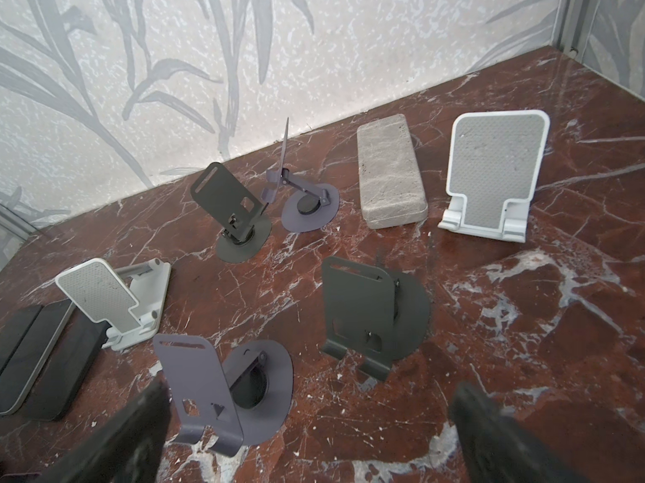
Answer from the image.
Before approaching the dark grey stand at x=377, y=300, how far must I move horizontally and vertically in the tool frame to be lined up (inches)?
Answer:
Right: 1.9 inches, down: 1.7 inches.
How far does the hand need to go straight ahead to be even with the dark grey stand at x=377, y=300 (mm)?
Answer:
99 millimeters.
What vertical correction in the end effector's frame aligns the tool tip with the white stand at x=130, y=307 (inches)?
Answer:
Down: 5.2 inches.
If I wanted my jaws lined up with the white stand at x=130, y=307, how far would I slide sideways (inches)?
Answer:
Left: 8.2 inches.
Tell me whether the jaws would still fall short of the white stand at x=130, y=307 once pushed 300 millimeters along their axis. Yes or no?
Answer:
No.
